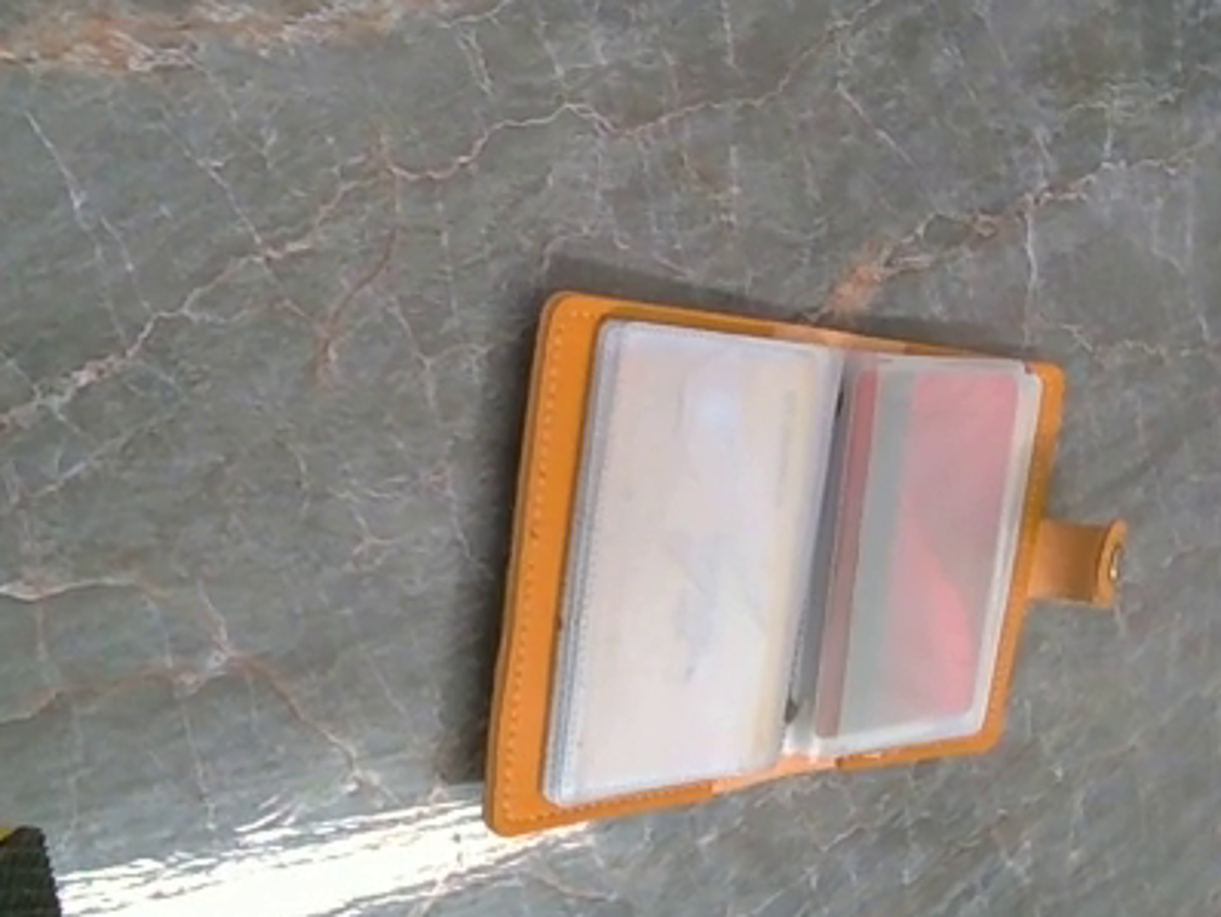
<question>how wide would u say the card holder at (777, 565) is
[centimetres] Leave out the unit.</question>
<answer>10.0</answer>
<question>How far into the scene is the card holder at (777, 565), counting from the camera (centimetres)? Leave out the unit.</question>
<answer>26.1</answer>
